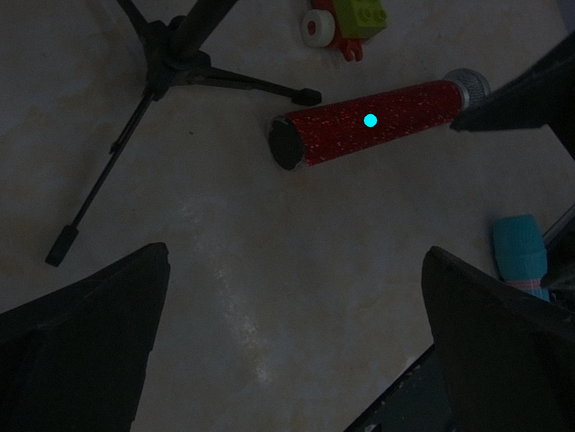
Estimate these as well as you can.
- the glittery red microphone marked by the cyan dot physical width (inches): 1.5
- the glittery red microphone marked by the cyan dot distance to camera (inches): 12.8
